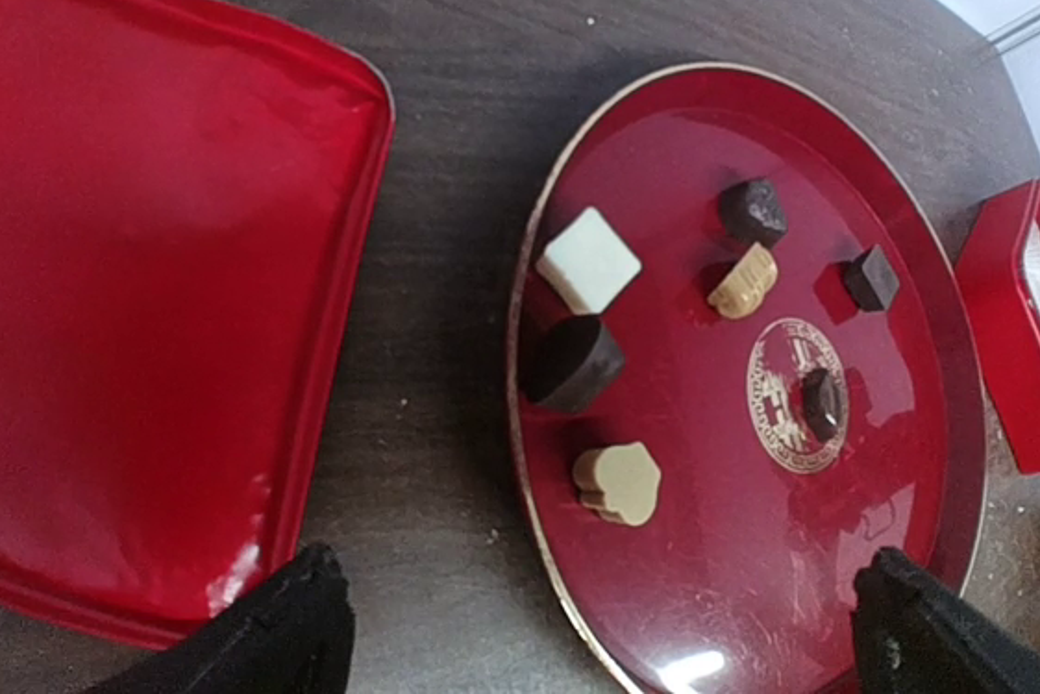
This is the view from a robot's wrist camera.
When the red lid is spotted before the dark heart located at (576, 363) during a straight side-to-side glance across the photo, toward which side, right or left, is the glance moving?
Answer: right
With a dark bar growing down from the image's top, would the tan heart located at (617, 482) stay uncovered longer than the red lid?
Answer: yes
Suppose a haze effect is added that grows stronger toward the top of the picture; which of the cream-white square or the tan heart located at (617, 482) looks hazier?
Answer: the cream-white square
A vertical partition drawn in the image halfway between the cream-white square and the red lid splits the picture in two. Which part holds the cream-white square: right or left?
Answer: right
